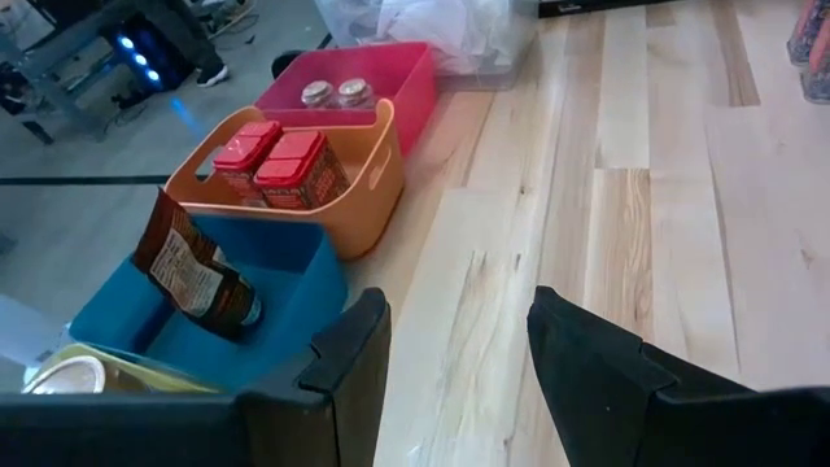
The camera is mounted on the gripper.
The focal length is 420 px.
Is the dark-tan packet at pixel (188, 271) positioned less than 0.15 metres from the arm's fingertips? Format: JSON -> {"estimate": false}
